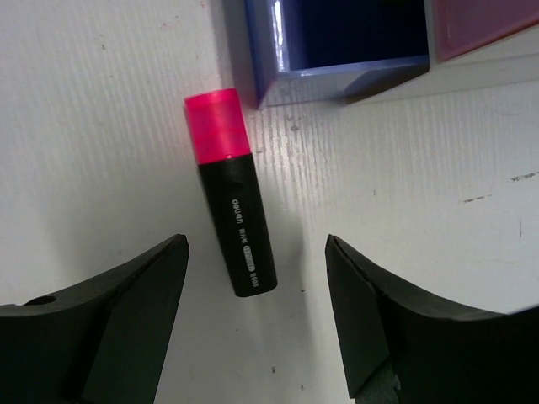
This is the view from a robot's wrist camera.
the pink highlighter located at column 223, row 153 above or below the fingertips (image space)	above
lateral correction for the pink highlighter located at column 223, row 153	left
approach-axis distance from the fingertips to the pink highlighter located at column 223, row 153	0.04 metres
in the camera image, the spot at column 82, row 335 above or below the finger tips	below
